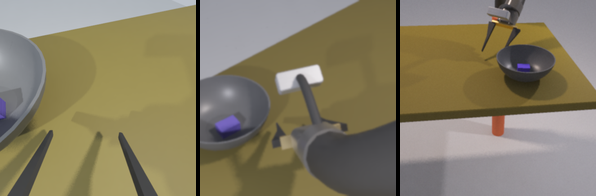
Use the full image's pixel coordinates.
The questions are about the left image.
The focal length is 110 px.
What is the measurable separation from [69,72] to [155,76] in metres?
0.17

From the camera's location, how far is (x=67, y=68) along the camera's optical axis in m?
0.19

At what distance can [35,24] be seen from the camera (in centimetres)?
174.1

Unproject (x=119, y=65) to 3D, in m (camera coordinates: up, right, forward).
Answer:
(0.066, 0.042, 0.221)

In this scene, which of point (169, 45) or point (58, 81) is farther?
point (169, 45)

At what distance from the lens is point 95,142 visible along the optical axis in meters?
0.13

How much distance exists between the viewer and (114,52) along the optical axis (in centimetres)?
24.2

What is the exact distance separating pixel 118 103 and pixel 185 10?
1.787ft

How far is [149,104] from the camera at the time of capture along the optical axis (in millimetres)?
182

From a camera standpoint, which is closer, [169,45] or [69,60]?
[69,60]

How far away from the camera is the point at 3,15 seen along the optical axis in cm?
175.5

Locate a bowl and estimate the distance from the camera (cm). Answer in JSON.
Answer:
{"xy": [0, 75], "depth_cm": 14.9}

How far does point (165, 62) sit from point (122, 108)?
6.54 inches

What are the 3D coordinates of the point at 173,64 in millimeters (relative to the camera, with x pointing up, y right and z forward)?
(72, 162, 250)

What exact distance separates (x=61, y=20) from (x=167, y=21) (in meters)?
2.21

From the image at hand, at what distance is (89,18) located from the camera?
2.15 metres

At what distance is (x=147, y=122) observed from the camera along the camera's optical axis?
0.535ft

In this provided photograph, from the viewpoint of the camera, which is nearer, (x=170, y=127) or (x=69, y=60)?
(x=170, y=127)
